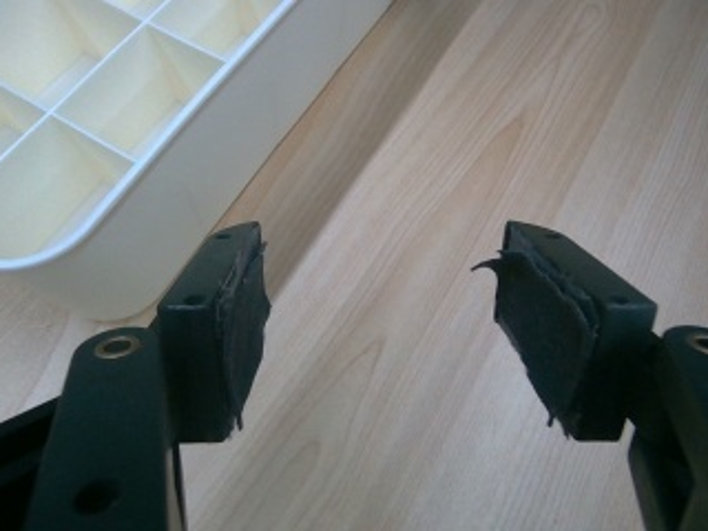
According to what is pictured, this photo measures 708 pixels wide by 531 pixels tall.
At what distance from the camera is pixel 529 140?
0.250 meters

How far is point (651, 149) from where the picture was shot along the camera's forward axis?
252 mm

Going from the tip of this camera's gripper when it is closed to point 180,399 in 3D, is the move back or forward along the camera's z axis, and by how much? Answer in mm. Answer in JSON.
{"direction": "back", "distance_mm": 28}

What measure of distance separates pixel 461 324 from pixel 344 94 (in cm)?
13.6

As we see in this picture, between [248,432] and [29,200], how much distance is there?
0.128 meters

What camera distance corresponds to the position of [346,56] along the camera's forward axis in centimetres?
25.7

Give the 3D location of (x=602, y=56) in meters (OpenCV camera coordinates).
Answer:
(0.143, -0.120, 0.275)

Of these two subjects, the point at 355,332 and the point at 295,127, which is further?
the point at 295,127

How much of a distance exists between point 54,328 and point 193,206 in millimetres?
81

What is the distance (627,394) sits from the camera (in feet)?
0.207

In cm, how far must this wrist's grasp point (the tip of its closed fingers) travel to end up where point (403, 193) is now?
13.1

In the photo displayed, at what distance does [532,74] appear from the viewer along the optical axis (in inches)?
10.53

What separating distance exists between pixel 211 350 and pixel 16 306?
17.4 centimetres

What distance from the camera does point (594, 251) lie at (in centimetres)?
22.7

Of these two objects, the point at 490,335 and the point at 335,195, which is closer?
the point at 490,335

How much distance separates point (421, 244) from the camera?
22.4 cm

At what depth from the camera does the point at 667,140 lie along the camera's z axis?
0.255m

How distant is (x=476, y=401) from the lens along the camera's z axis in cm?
19.8

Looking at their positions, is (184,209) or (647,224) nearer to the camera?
(184,209)

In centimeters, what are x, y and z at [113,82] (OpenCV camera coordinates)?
(-10.2, -7.8, 20.2)

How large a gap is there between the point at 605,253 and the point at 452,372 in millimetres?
96

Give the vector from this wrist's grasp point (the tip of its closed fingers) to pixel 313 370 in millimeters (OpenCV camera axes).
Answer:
(-20, 48, 91)

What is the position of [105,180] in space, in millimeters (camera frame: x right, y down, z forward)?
(-113, -39, 215)

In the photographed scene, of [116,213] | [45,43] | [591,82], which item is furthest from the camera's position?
[591,82]

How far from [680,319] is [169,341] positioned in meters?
0.226

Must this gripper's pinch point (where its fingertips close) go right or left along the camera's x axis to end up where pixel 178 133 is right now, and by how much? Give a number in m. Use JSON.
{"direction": "left", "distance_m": 0.059}

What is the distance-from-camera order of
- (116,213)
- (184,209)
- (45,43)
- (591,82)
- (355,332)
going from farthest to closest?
(591,82) → (45,43) → (355,332) → (184,209) → (116,213)
